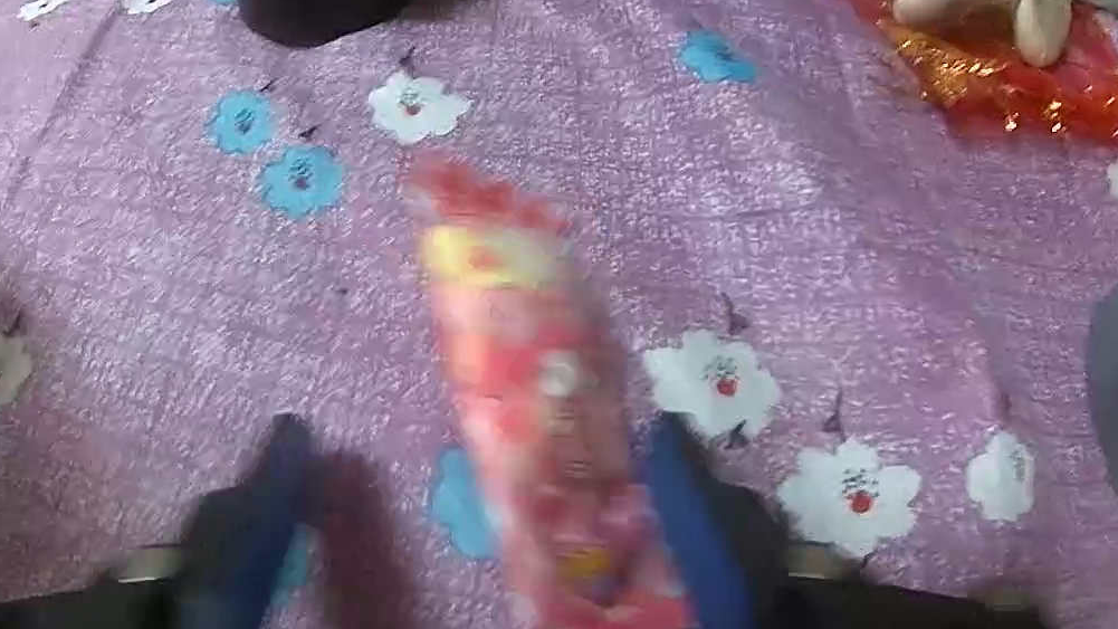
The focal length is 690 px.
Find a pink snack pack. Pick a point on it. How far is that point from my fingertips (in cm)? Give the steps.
Where the fingertips would meet: pixel (486, 435), depth ≈ 12.9 cm
Pink snack pack: pixel (531, 370), depth ≈ 12.7 cm
Forward = object depth - fingertip depth = 12.7 - 12.9 = -0.2 cm
Right of the fingertips ≈ 0.8 cm
Down from the fingertips ≈ -1.3 cm
Total distance = √(forward² + right² + down²) = √((-0.2)² + 0.8² + (-1.3)²) = 1.5 cm
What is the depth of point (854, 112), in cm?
16.6
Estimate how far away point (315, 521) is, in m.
0.121
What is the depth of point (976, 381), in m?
0.109
